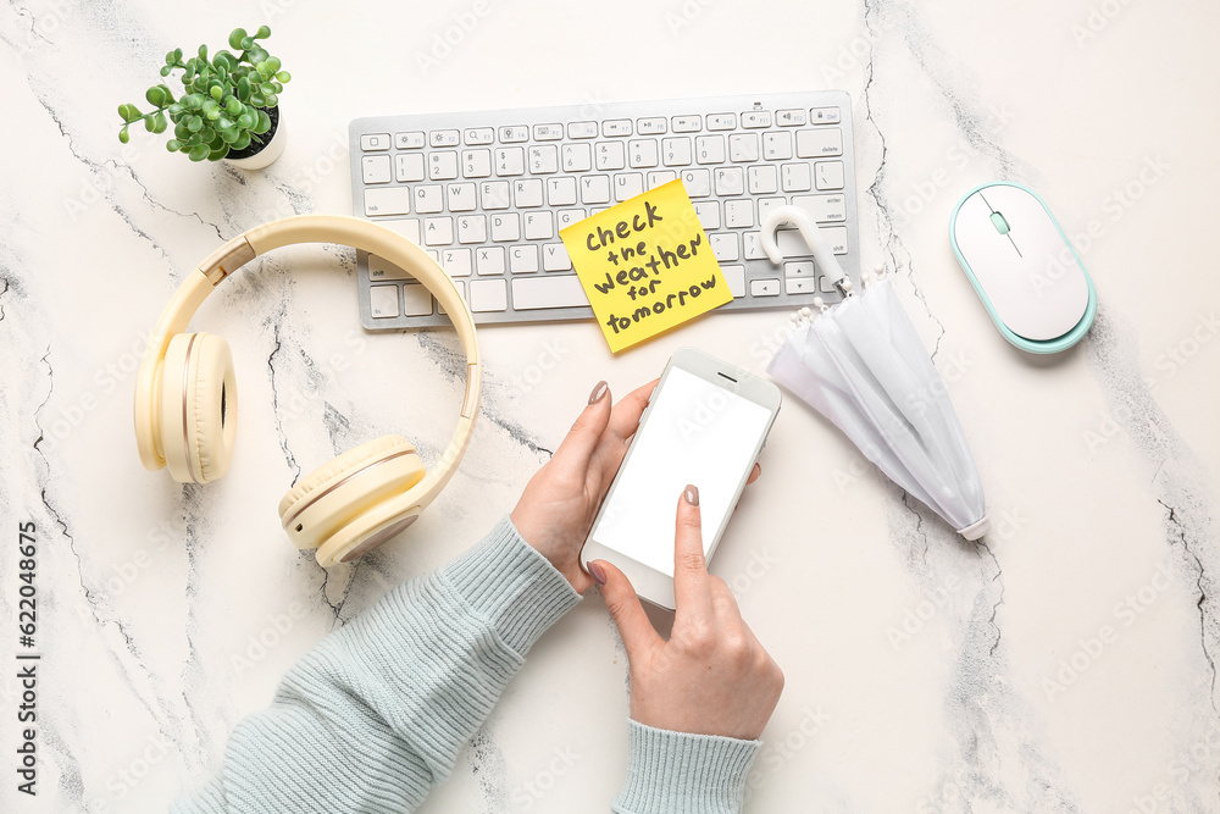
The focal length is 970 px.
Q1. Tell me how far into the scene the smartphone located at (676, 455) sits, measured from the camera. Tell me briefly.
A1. Looks like 54.3 cm.

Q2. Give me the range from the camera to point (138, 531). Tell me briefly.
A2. It's roughly 57.1 cm from the lens.

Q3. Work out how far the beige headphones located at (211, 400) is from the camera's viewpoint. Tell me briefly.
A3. 50.9 cm from the camera.

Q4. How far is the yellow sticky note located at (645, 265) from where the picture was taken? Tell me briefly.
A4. Around 56.3 cm.

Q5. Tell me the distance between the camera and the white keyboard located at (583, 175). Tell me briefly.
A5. 56.5 cm or so.

